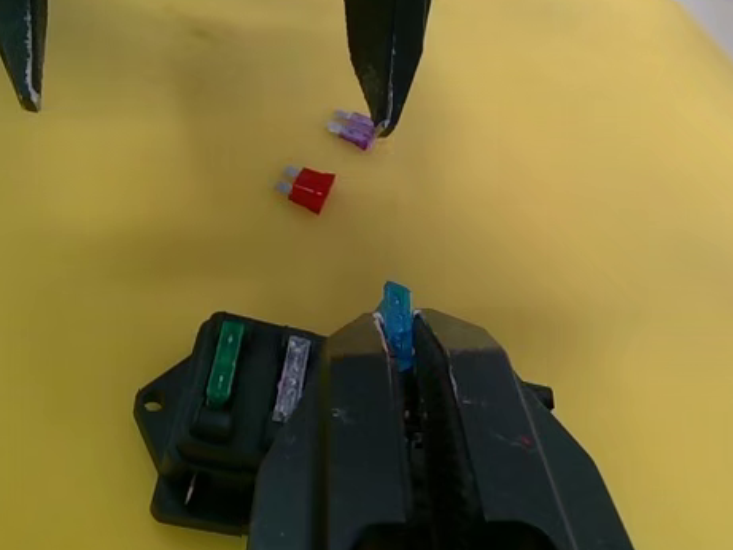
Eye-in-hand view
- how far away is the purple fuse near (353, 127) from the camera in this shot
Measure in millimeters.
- 257 mm
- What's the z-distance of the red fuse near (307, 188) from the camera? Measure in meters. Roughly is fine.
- 0.22 m
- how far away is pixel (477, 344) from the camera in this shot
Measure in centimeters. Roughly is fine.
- 8 cm
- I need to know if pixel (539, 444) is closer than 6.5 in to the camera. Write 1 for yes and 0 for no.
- 1
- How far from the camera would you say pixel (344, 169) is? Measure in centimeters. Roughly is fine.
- 24 cm
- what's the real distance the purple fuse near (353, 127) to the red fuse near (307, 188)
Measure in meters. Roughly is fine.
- 0.05 m
